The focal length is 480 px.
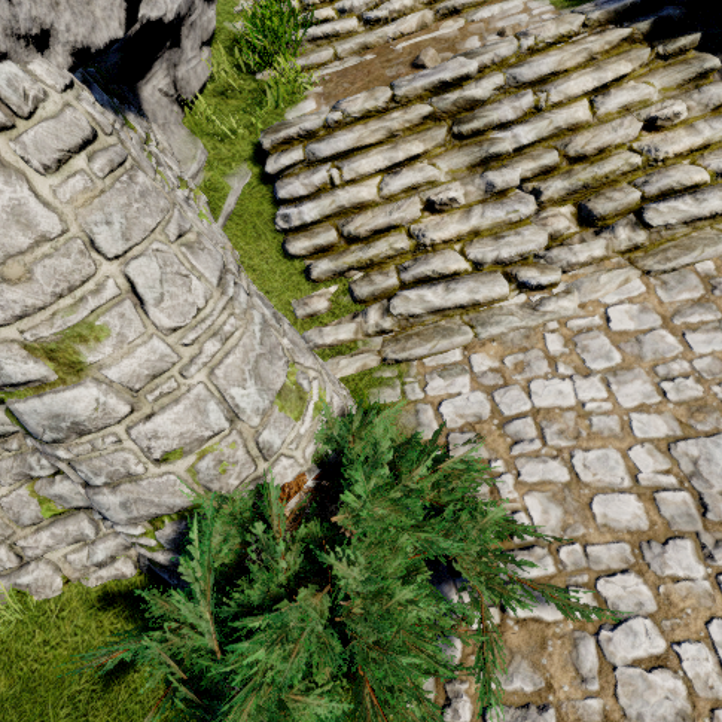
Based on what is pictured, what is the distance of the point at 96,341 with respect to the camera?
8.41 feet

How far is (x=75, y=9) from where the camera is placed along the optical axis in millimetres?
2750

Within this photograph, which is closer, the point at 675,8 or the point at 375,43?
the point at 675,8

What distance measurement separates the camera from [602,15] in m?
5.13

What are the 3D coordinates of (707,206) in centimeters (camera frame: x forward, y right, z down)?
(444, 319, -145)

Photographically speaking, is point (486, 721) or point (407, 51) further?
point (407, 51)

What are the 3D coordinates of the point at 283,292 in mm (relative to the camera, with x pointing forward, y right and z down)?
(5052, -844, -752)

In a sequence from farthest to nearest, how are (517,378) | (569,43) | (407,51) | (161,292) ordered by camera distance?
1. (407,51)
2. (569,43)
3. (517,378)
4. (161,292)

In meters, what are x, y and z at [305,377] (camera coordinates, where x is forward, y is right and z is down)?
(3.58, -0.42, 0.11)

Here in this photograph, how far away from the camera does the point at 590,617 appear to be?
115 inches

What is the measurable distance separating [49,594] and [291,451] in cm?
226

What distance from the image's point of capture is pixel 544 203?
16.0ft

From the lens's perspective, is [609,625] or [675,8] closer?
[609,625]

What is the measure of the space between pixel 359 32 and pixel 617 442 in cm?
620

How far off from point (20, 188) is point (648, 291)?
4841 millimetres

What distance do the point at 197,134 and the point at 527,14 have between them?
446cm

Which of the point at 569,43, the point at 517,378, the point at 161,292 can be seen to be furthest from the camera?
the point at 569,43

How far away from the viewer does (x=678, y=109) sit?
4725 millimetres

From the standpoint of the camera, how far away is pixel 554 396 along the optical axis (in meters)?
4.07

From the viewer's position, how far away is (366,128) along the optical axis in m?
5.20

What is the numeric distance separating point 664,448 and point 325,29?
6.49 meters

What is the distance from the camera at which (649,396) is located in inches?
154

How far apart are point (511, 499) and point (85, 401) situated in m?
2.93
